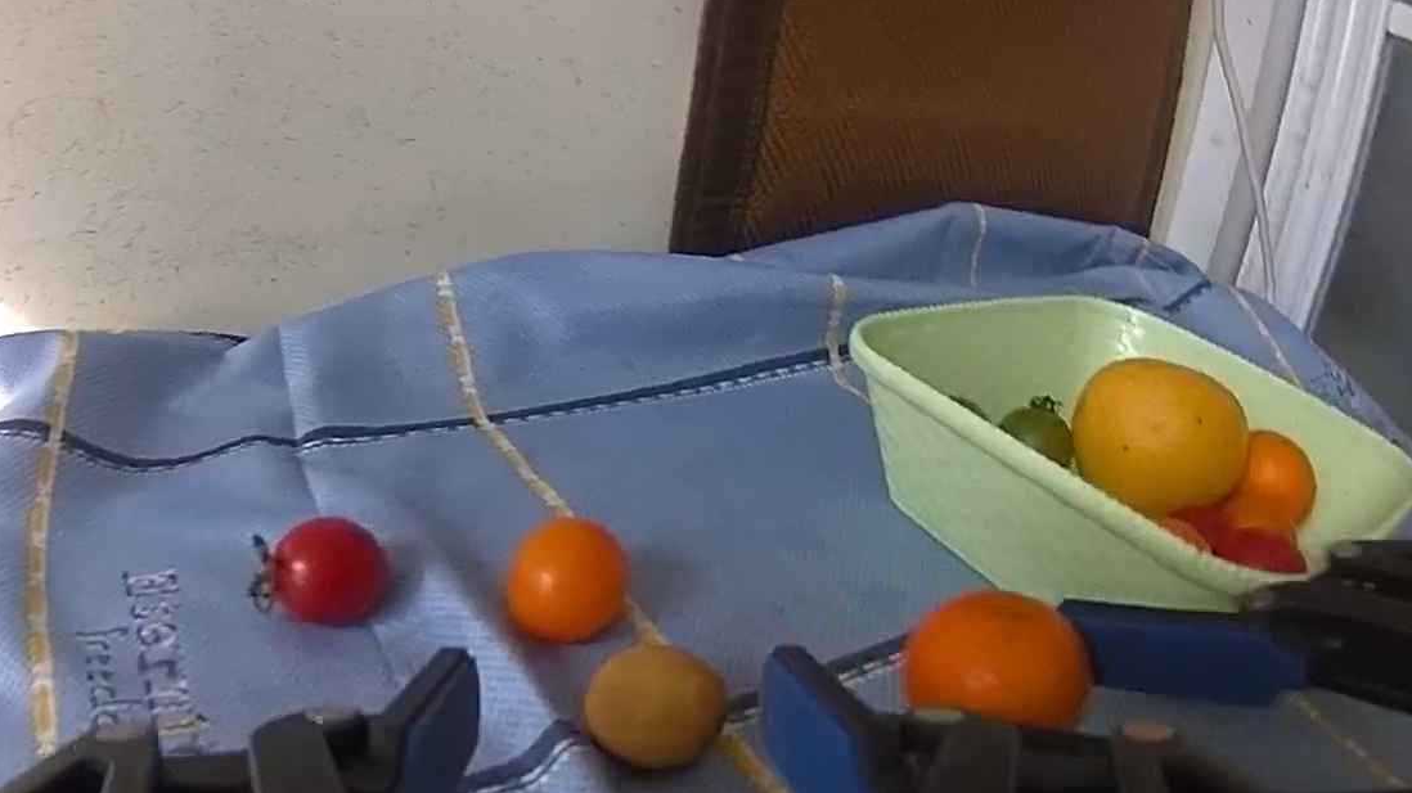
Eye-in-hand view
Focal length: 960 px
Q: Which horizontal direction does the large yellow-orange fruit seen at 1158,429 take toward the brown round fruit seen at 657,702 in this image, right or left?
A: left
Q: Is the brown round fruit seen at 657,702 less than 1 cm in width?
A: No.
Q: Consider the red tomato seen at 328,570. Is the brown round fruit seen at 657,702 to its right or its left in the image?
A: right
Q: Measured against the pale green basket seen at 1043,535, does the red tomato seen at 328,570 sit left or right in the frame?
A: left
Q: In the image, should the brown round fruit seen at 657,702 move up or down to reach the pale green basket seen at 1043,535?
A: up
